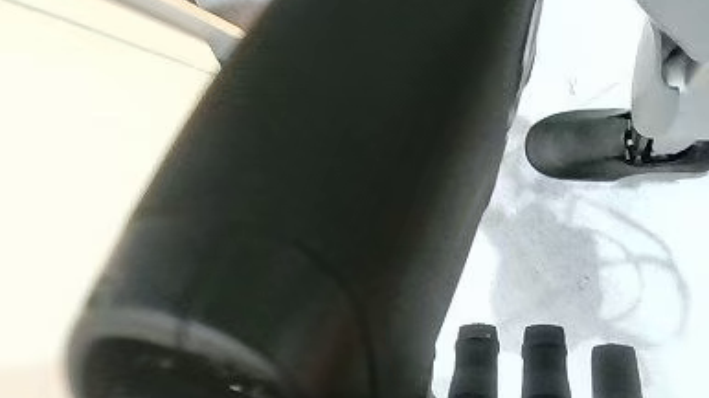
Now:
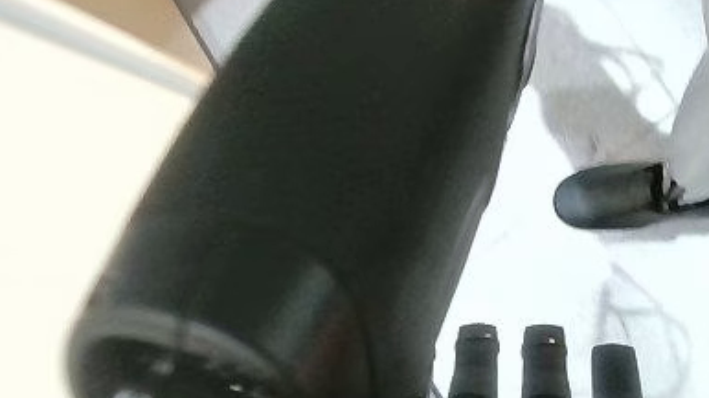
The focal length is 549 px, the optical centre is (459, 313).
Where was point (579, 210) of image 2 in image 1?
[550, 156]
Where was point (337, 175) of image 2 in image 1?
on the gripper
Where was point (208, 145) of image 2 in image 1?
on the gripper
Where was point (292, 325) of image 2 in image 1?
on the gripper
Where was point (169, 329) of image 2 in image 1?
on the gripper
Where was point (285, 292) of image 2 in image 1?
on the gripper
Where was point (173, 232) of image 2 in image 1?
on the gripper
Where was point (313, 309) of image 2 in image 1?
on the gripper
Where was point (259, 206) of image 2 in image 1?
on the gripper
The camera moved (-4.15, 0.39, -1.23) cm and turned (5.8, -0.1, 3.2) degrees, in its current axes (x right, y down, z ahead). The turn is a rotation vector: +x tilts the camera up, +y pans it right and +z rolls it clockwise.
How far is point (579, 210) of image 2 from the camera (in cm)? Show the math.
Match in image 1: (550, 156)
Lens distortion: small
With the camera's turn undone = (550, 156) rotated by (-5.8, 0.1, -3.2) degrees = (542, 210)
Disparity in x = 542 - 579 = -37 px
Pixels from centre = 542 - 459 = 83 px
Depth = (focal length × move right - pixels from centre × move ahead) / disparity = (549 × (-4.15) - 83 × (-1.23)) / (-37) = (-2278.35 - (-102.09)) / (-37) = -2176.26 / (-37) = 58.8 cm
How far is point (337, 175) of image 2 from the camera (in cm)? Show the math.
Match in image 1: it moves with the camera, so can't triangulate
Estimated depth ≈ 5.4 cm
